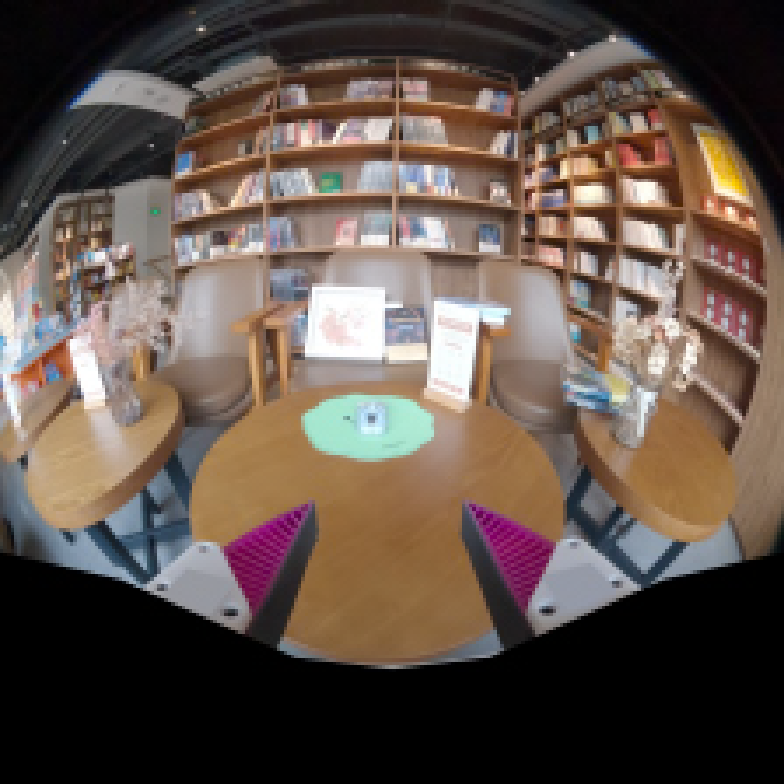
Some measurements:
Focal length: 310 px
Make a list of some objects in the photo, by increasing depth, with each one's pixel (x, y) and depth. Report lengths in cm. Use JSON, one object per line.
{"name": "round wooden side table", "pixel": [390, 579], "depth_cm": 30.5}
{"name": "glass vase", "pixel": [631, 421], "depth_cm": 49.7}
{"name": "green placemat", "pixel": [327, 425], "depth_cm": 58.0}
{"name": "light blue toy camera", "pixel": [369, 418], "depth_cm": 58.2}
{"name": "white sign stand", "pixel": [453, 341], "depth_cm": 61.2}
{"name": "brown leather chair", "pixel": [526, 386], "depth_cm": 99.1}
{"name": "brown leather chair", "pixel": [218, 365], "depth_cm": 107.9}
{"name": "book", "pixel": [404, 327], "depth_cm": 114.9}
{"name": "framed picture", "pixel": [348, 323], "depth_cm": 115.2}
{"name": "brown leather chair", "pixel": [400, 274], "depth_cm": 120.3}
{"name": "book", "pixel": [330, 180], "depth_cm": 177.0}
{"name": "book", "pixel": [488, 232], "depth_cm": 194.5}
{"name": "book", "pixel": [348, 225], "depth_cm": 203.7}

